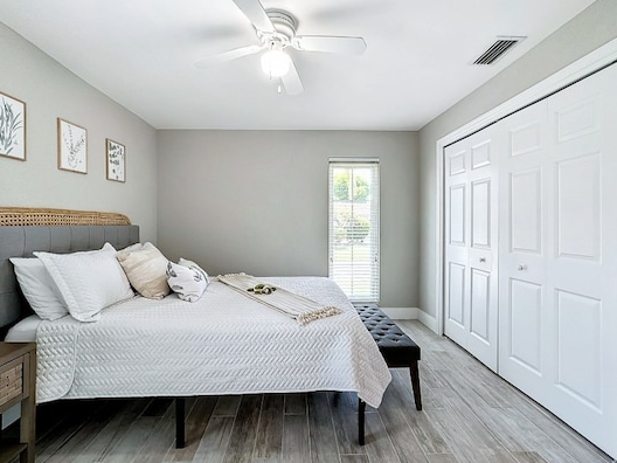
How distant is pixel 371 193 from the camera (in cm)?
470

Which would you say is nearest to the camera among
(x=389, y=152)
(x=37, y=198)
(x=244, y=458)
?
(x=244, y=458)

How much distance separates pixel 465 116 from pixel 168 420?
351 centimetres

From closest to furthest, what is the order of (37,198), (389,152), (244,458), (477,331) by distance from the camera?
(244,458), (37,198), (477,331), (389,152)

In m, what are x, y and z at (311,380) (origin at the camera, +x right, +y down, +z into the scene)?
(0.02, 0.86, 2.14)

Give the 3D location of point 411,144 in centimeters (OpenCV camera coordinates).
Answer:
(133, -113, 468)

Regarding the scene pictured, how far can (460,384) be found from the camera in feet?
9.56

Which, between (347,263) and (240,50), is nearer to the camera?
(240,50)

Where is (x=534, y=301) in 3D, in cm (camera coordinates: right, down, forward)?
(159, 49, 260)

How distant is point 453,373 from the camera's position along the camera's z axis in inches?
122

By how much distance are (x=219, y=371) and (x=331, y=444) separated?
772mm

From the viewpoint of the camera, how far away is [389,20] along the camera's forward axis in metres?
2.10

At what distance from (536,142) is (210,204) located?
139 inches

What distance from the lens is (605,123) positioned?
6.43ft

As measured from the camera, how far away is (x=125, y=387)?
2.08 meters

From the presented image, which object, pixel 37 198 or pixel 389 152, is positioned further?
pixel 389 152

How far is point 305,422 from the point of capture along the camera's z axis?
2365 mm

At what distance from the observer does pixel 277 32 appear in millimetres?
2074

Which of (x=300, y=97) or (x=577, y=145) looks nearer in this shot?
(x=577, y=145)

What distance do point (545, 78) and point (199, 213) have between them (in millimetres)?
3783

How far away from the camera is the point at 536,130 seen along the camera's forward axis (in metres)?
2.53

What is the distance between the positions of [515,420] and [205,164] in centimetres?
401

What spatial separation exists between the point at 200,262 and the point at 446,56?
3.54m
